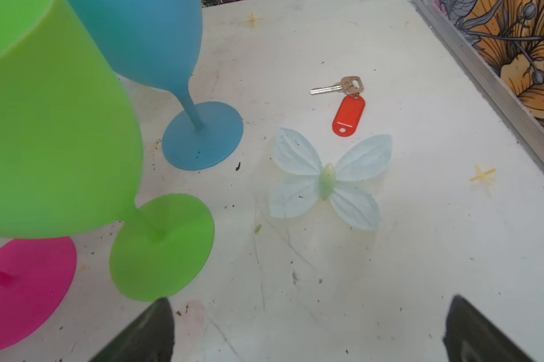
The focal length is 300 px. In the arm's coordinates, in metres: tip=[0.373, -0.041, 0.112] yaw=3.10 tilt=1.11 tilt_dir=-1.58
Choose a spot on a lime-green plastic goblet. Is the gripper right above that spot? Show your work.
Lime-green plastic goblet: pixel (19, 153)
Going straight down, the gripper lands at: (324, 343)
Gap right in the image ≈ -0.087 m
Gap up in the image ≈ 0.034 m
Image right, in the arm's axes = (cos(yaw), sin(yaw)) = (cos(3.10), sin(3.10)) = (-0.999, 0.042)
Image up, in the arm's axes = (-sin(yaw), cos(yaw)) = (-0.042, -0.999)
Move = gap right * image right + gap up * image up = -0.087 * (-0.999, 0.042) + 0.034 * (-0.042, -0.999) = (0.085, -0.038) m
Target = tip + move = (0.373, -0.041) + (0.085, -0.038) = (0.458, -0.079) m
Length of the move = sqrt(0.085^2 + (-0.038)^2) = 0.093 m
Lined up (within 0.02 m)? 0.093 >= 0.02, so no
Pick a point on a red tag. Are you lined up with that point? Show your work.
Red tag: pixel (351, 108)
Going straight down, the gripper lands at: (324, 343)
Gap right in the image ≈ 0.030 m
Gap up in the image ≈ 0.176 m
Image right, in the arm's axes = (cos(yaw), sin(yaw)) = (cos(3.10), sin(3.10)) = (-0.999, 0.042)
Image up, in the arm's axes = (-sin(yaw), cos(yaw)) = (-0.042, -0.999)
Move = gap right * image right + gap up * image up = 0.030 * (-0.999, 0.042) + 0.176 * (-0.042, -0.999) = (-0.037, -0.175) m
Target = tip + move = (0.373, -0.041) + (-0.037, -0.175) = (0.336, -0.216) m
Length of the move = sqrt((-0.037)^2 + (-0.175)^2) = 0.179 m
Lined up (within 0.02 m)? 0.179 >= 0.02, so no
